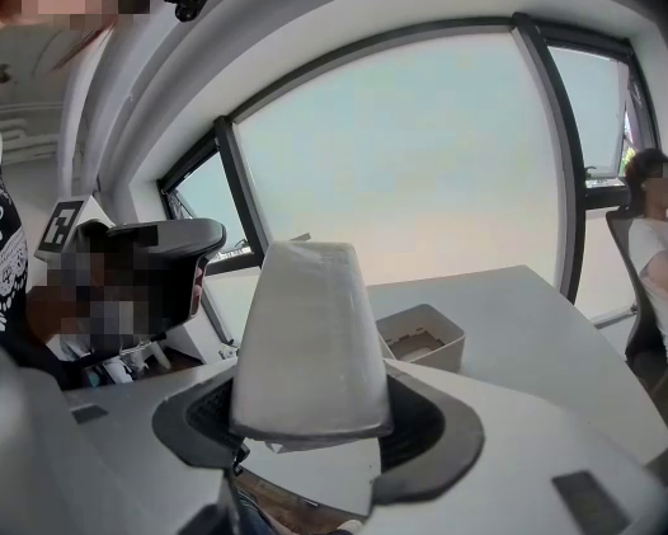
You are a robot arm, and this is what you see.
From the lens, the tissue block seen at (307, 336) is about 9.1 centimeters away.
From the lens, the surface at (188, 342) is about 147.5 centimeters away.
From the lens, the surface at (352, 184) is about 89.1 centimeters away.
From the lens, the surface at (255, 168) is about 100.5 centimeters away.
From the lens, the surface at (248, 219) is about 104.4 centimeters away.
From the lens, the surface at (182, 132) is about 79.5 centimeters away.
